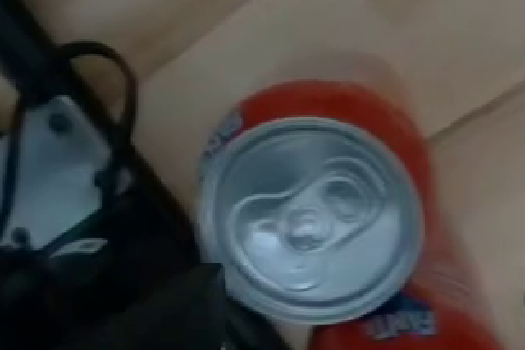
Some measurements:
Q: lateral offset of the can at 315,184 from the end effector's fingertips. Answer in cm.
left 1 centimetre
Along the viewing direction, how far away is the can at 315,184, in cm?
13 centimetres
